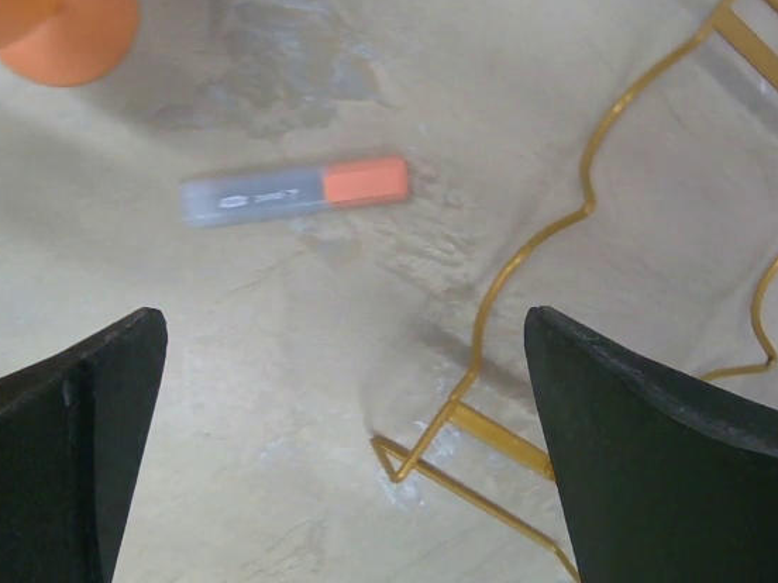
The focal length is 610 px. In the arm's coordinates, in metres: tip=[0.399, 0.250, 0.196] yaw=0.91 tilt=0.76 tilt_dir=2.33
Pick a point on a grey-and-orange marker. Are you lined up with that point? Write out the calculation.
Grey-and-orange marker: pixel (296, 189)
Spot straight below the gripper: (300, 235)
Offset right in the picture ≈ -0.003 m
Offset up in the picture ≈ 0.025 m
Picture right, in the arm's axes = (cos(yaw), sin(yaw)) = (cos(0.91), sin(0.91)) = (0.614, 0.790)
Picture up, in the arm's axes = (-sin(yaw), cos(yaw)) = (-0.790, 0.614)
Move = offset right * picture right + offset up * picture up = -0.003 * (0.614, 0.790) + 0.025 * (-0.790, 0.614) = (-0.022, 0.013) m
Goal = tip + move = (0.399, 0.250) + (-0.022, 0.013) = (0.377, 0.263) m
Length of the move = sqrt((-0.022)^2 + 0.013^2) = 0.026 m
Lined up (within 0.02 m)? 0.026 >= 0.02, so no
